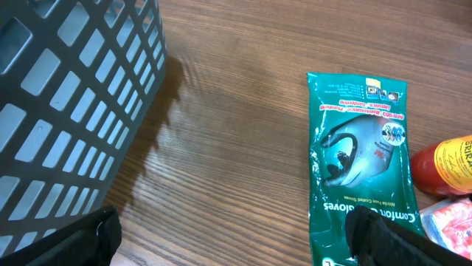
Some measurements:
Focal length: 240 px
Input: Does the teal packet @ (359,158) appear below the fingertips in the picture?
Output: No.
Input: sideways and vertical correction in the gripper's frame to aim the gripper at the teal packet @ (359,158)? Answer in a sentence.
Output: The gripper should go 15.5 centimeters to the right and 8.7 centimeters down.
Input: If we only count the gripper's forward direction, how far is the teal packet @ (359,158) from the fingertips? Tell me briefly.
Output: Looks like 18.5 centimeters.
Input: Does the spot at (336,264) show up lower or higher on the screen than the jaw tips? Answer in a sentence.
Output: In the image, the spot at (336,264) appears lower than the jaw tips.
